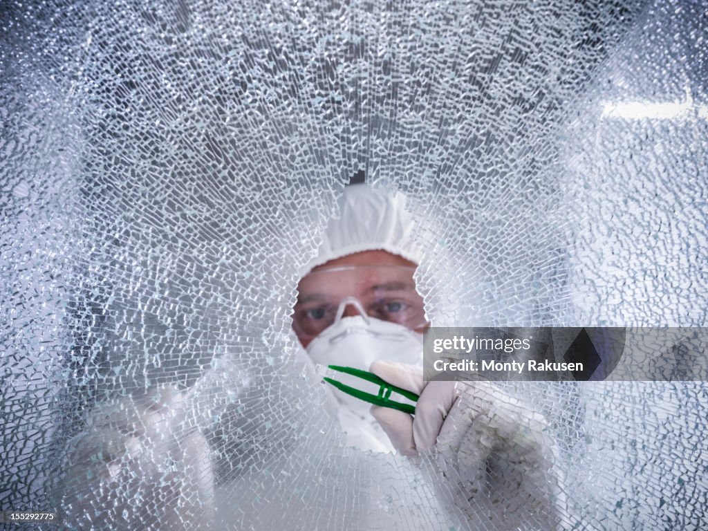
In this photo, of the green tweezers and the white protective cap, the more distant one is the white protective cap.
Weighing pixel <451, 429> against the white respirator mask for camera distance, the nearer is pixel <451, 429>.
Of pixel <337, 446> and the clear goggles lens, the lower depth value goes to pixel <337, 446>.
